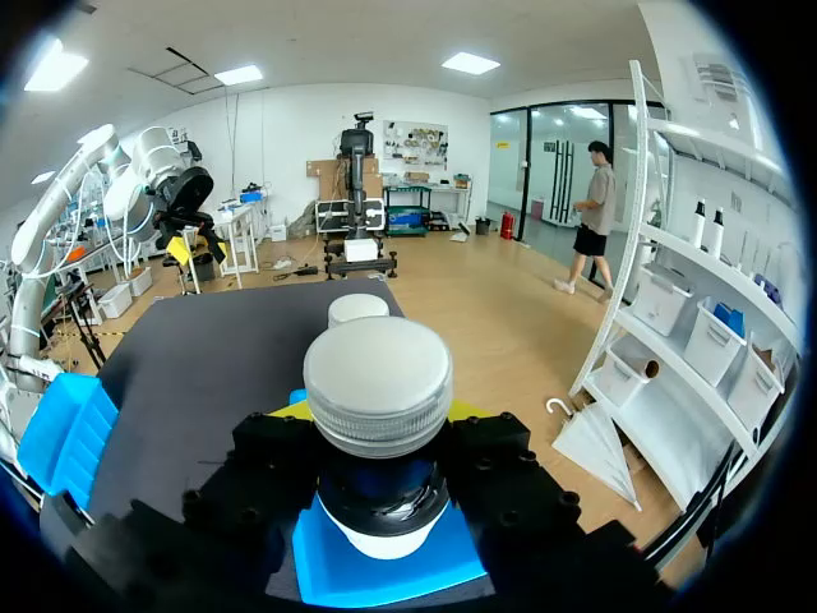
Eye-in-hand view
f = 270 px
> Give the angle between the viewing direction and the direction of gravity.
61°
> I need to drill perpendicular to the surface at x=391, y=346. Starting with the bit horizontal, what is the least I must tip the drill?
82°
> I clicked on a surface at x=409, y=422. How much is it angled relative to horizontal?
83°
